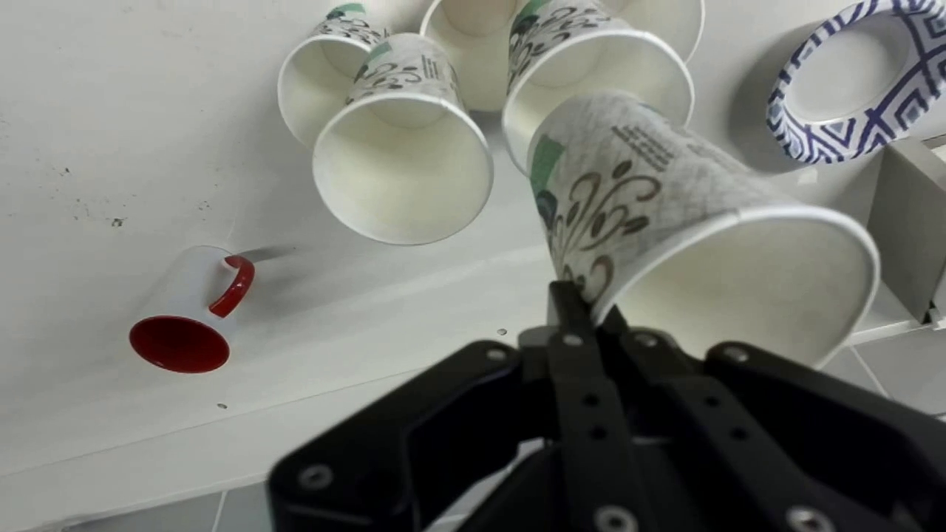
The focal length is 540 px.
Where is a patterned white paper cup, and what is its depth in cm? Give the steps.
Location: (724, 263)
Edges: (530, 162), (845, 338)
Span in pixels = sqrt((845 - 530)**2 + (338 - 162)**2) = 361 px
True span ~ 11.8 cm
Depth = focal length * true span / span in pixels = 540 * 11.8 / 361 = 17.7 cm
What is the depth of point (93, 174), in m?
0.508
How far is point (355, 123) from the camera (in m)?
0.272
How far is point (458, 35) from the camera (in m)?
0.439
